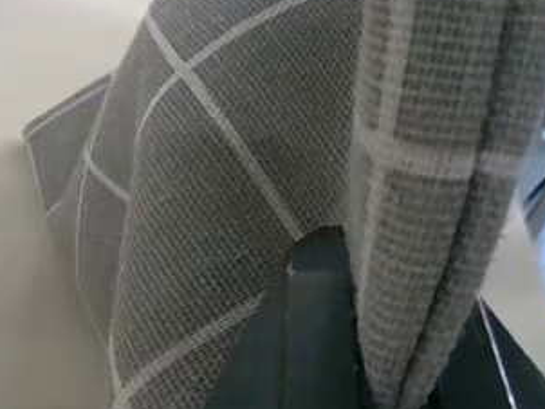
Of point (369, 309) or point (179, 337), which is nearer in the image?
point (369, 309)

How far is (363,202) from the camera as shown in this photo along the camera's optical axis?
62 mm

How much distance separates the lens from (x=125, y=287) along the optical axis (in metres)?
0.103

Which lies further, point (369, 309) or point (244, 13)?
point (244, 13)

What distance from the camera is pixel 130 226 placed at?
0.109 metres

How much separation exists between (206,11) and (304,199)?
0.037 meters

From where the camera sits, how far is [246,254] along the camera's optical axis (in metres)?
0.097

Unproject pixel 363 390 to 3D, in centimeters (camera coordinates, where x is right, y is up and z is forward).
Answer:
(0.8, -1.6, 6.0)

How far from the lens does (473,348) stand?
0.209 ft

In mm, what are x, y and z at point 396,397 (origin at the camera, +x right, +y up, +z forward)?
(11, -17, 62)

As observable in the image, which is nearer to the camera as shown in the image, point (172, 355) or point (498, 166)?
point (498, 166)

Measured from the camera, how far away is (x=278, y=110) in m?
0.103

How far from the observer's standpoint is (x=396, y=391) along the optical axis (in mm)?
62

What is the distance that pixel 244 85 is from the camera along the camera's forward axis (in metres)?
0.106

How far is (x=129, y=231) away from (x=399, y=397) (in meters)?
0.059

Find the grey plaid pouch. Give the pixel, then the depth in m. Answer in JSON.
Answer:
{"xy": [269, 134], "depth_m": 0.103}

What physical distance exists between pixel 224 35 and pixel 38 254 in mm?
102
